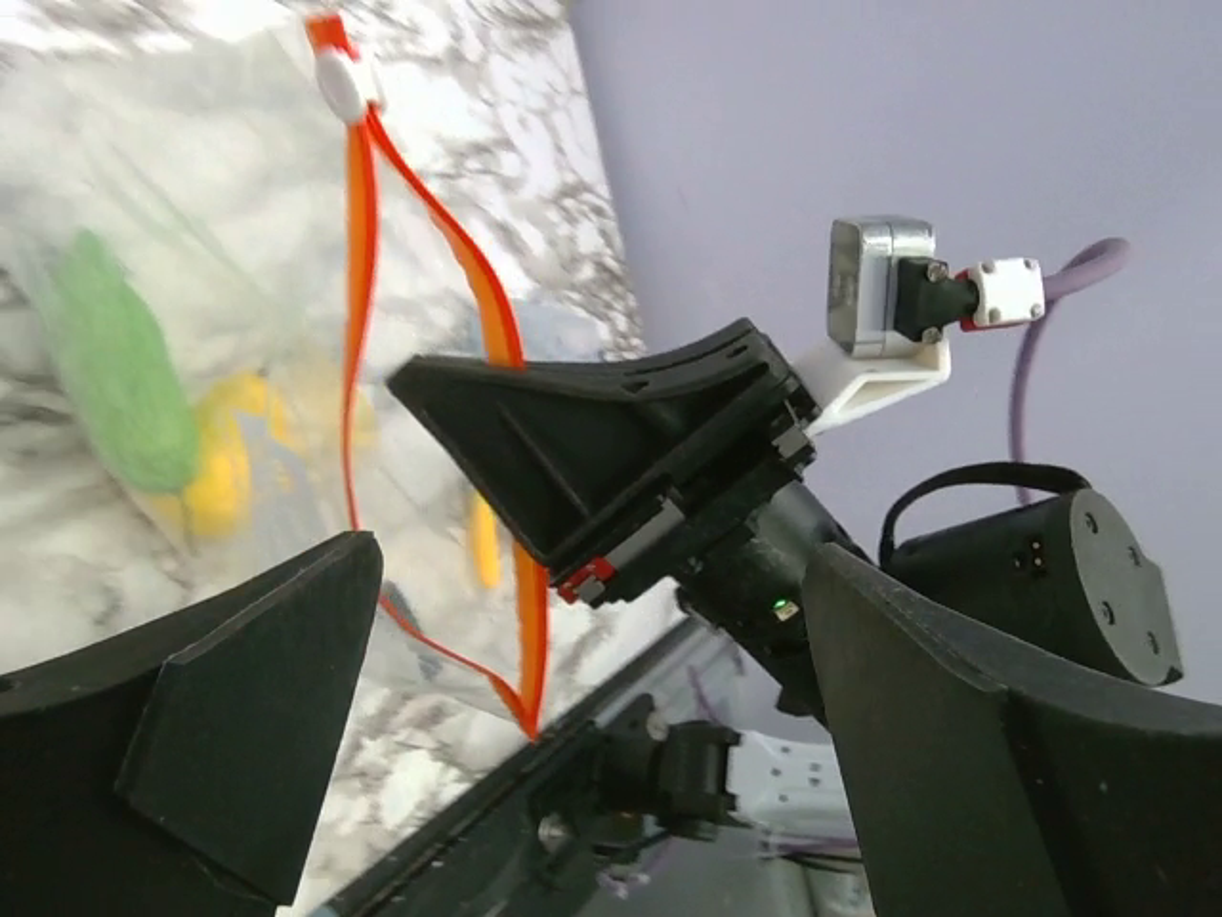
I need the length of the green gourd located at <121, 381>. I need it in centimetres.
I'd put the green gourd located at <121, 381> at 13.5 cm.

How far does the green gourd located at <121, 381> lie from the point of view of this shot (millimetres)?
I'd say 375 mm.

